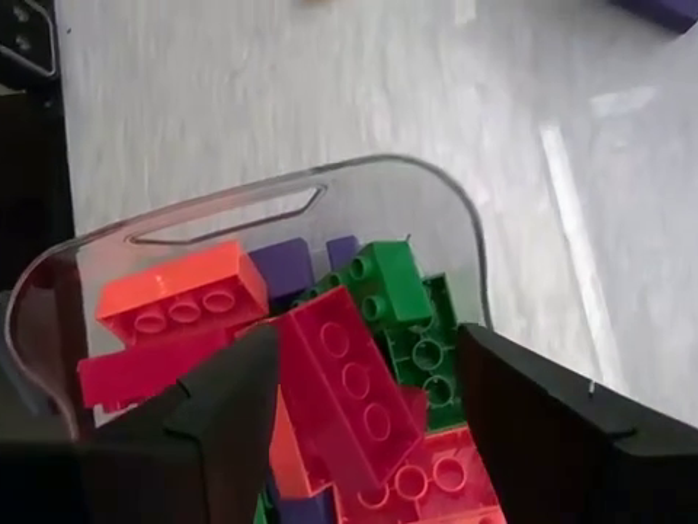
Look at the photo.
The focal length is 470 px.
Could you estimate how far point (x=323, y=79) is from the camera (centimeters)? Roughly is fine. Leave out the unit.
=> 27
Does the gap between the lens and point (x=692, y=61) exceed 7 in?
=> yep
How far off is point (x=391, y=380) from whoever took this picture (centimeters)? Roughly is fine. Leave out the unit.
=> 18
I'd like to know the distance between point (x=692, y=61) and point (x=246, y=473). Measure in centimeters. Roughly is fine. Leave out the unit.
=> 29
